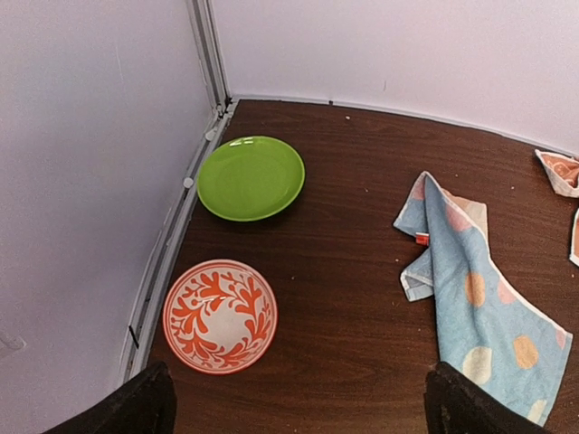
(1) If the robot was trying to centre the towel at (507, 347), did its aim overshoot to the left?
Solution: yes
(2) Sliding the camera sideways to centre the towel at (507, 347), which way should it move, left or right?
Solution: right
